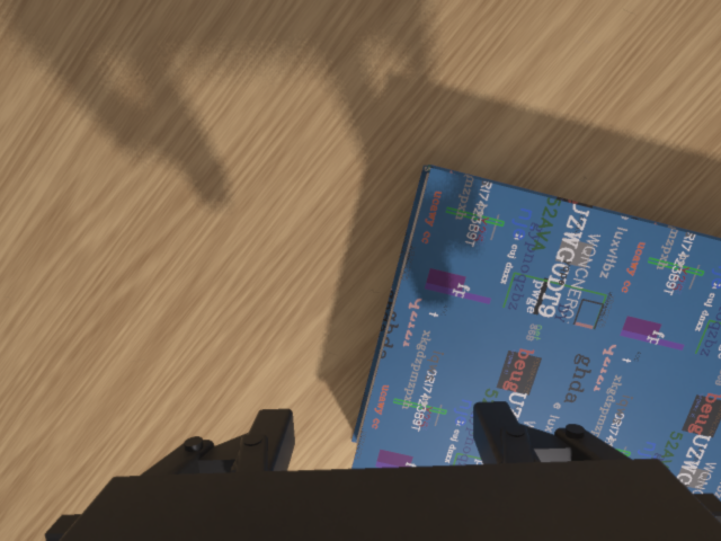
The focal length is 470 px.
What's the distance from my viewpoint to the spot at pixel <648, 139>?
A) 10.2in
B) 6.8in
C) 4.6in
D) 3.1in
B)
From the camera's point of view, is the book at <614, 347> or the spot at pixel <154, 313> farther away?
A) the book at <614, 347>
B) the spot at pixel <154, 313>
B)
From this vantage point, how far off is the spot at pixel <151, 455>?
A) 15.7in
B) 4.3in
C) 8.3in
C)
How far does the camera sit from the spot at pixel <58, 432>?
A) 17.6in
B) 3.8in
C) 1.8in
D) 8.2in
D)
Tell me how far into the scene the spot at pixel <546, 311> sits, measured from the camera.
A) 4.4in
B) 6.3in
B)
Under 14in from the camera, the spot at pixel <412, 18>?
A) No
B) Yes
B)
